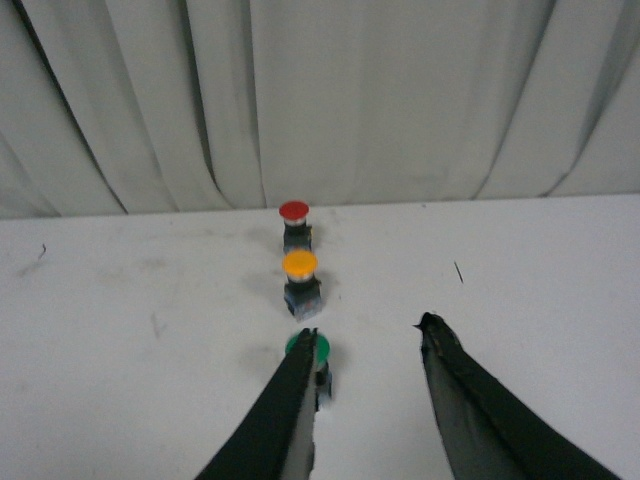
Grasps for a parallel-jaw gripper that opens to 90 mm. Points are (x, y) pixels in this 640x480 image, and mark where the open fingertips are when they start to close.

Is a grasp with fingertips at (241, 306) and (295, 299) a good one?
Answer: No

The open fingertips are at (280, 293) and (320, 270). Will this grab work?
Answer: Yes

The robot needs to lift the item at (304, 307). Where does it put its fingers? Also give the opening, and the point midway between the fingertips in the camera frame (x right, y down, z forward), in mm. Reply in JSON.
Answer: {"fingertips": [[276, 284], [327, 279]], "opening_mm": 57, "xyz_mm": [-21, 41, 441]}

